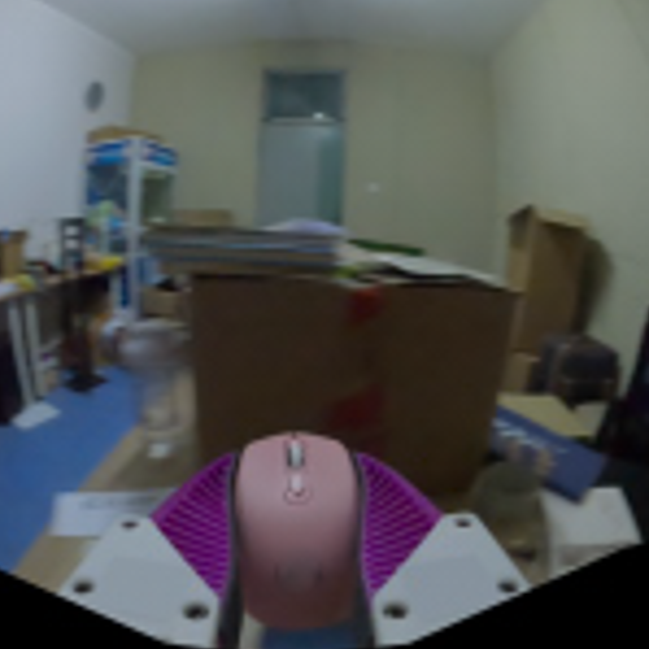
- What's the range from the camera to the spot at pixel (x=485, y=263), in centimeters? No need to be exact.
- about 364 centimeters
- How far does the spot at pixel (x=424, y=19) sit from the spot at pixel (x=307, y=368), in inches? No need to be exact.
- about 146 inches
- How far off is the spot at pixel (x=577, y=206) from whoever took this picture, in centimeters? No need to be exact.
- about 203 centimeters
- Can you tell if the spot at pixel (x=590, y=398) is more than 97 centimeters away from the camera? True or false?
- true
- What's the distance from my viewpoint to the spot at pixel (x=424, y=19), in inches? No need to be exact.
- about 102 inches
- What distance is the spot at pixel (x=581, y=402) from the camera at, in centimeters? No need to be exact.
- about 149 centimeters
